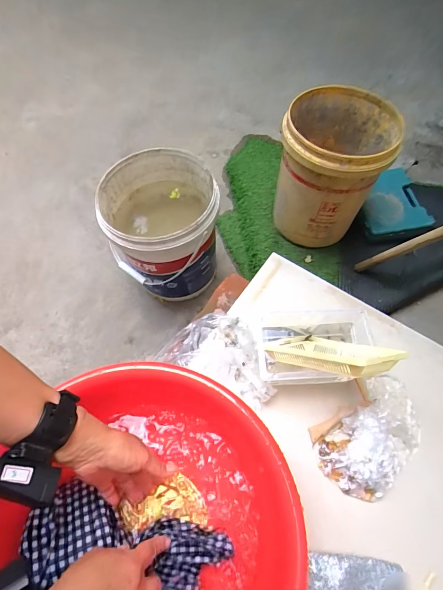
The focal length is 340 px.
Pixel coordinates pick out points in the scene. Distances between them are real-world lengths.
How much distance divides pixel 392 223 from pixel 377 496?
86.9 centimetres

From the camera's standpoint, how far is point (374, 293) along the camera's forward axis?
41.49 inches

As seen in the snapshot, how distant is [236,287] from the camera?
2.152 ft

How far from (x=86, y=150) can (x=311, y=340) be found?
1.162m

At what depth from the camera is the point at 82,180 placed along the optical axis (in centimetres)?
128.9

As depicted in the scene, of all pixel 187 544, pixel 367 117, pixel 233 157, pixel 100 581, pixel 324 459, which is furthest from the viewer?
pixel 233 157

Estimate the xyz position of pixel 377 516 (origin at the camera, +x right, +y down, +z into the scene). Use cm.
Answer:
(22.2, 31.6, 48.2)

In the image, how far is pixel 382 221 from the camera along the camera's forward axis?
109.9cm

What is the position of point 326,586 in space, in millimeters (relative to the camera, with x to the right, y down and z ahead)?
(131, 363, 420)

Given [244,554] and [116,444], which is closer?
[116,444]

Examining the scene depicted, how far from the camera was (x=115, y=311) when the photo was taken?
3.497ft

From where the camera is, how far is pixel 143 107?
144.1 centimetres

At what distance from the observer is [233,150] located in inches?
53.84

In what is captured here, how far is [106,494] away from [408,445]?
444mm

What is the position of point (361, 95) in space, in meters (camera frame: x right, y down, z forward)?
(0.403, -0.577, 0.972)

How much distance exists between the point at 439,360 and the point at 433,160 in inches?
44.99

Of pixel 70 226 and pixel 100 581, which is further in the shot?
pixel 70 226

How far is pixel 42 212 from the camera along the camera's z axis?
120.1 cm

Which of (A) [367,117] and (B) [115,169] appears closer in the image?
(B) [115,169]

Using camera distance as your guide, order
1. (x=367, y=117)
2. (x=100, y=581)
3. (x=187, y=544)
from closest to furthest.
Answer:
(x=100, y=581) < (x=187, y=544) < (x=367, y=117)

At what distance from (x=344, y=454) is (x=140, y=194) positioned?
0.818 metres

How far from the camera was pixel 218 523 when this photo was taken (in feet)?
1.418

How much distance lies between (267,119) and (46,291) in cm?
111.5
